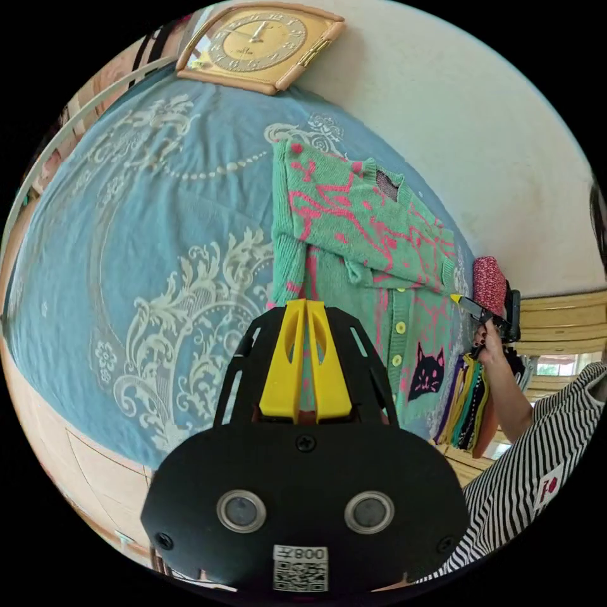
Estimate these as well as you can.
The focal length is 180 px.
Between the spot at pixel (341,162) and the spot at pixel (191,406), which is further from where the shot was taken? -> spot at pixel (341,162)
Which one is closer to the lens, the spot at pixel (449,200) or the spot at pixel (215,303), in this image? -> spot at pixel (215,303)
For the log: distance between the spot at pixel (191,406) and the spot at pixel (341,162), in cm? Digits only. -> 49.9
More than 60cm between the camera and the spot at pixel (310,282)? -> No.
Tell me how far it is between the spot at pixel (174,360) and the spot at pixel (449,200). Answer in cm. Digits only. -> 105.5
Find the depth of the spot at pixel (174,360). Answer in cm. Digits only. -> 19.0
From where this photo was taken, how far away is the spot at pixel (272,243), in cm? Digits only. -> 25.7
